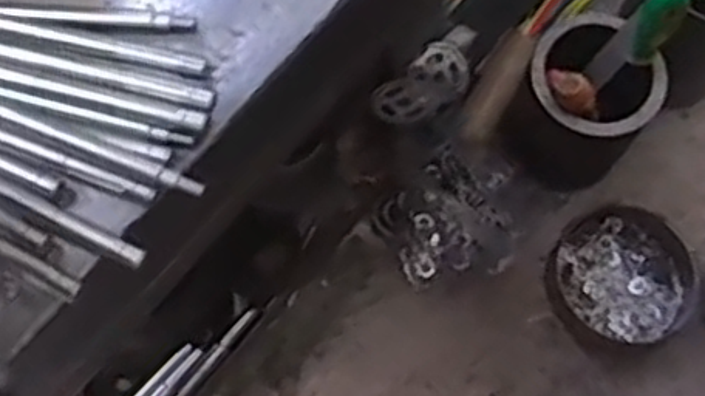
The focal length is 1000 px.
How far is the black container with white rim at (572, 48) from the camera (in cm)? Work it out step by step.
Edge pixels: (631, 22), (514, 161)
True span: about 16.0 cm
Span in the image = sqrt((631 - 514)^2 + (161 - 22)^2) = 182 px
Distance from the camera = focal length * true span / span in the image = 1000 * 16.0 / 182 = 87.9 cm
